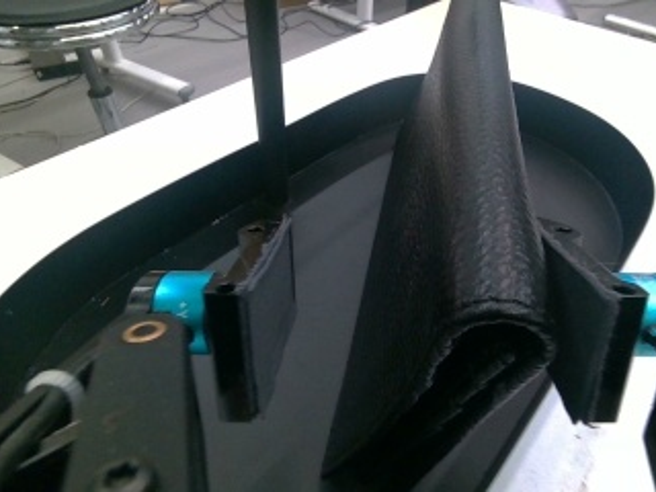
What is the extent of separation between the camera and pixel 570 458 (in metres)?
0.134

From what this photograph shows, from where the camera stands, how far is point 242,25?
2.069 m

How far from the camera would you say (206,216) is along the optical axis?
20.0 centimetres

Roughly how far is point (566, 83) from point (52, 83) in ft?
6.001

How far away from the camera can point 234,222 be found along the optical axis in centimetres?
20.6

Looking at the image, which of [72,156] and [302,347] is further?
[72,156]

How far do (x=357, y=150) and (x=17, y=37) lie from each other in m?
0.781

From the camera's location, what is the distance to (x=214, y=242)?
198 millimetres

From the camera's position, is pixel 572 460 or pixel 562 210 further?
pixel 562 210

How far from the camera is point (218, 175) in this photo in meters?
0.195

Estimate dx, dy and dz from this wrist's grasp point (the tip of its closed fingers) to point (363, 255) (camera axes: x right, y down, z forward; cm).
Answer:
(-0.4, -0.2, 8.5)

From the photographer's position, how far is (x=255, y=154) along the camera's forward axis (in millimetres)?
203

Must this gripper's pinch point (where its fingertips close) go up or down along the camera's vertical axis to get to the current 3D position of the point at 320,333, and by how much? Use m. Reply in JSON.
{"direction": "down", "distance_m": 0.027}

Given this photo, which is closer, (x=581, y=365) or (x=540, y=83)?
(x=581, y=365)

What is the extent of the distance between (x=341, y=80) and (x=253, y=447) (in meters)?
0.286

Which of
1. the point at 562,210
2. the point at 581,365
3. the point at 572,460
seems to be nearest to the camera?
the point at 581,365

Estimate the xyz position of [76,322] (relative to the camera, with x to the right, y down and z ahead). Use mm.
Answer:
(-90, 28, 168)

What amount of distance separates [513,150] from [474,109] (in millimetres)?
20

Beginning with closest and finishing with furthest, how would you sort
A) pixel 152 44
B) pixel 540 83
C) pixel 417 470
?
pixel 417 470, pixel 540 83, pixel 152 44

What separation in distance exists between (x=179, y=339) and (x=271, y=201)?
149mm

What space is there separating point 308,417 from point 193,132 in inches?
8.57

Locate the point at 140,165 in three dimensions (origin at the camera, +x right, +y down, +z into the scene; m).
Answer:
(-0.111, -0.048, 0.274)

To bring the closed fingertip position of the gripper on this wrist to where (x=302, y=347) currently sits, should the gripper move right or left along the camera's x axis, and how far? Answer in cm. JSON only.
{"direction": "left", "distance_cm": 2.9}

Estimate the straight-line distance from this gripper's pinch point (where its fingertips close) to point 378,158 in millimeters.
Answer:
147

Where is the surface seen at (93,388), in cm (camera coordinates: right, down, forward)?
(-3.0, 1.8, 6.0)

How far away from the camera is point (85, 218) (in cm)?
23.9

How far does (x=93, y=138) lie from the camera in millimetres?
1397
